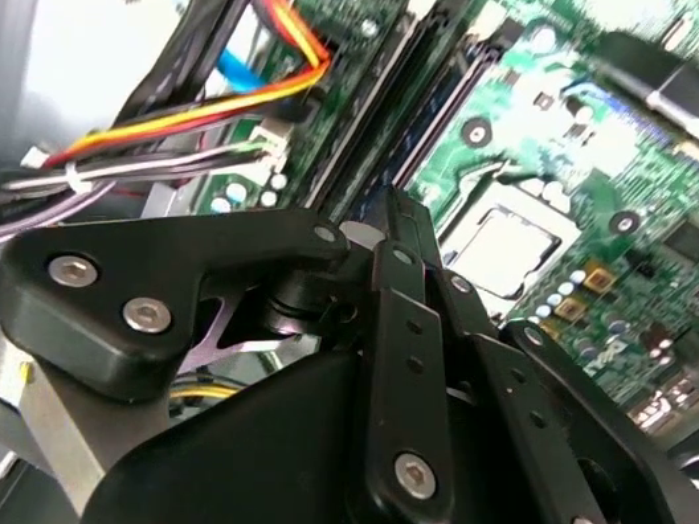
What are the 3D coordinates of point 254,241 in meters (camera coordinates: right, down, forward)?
(-0.018, -0.004, 0.101)

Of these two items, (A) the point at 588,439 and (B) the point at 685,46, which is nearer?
(A) the point at 588,439

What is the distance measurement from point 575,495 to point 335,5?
0.160m

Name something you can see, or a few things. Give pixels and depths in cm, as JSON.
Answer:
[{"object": "thin blue strip", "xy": [449, 99], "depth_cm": 17.7}]

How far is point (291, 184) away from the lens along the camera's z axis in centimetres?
20.5

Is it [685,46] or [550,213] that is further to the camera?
[550,213]

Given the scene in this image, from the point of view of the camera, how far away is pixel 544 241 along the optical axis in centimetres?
21.4

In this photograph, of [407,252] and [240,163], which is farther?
[240,163]

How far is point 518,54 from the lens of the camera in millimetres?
179

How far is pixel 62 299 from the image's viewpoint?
6.9cm

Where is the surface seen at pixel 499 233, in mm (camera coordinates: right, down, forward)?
(61, -12, 213)

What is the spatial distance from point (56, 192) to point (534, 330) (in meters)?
0.143

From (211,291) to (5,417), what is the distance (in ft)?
0.118

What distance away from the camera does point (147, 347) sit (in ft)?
0.227

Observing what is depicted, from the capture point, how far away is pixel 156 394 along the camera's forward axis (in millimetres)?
75

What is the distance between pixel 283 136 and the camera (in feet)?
0.589

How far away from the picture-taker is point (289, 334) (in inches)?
4.35
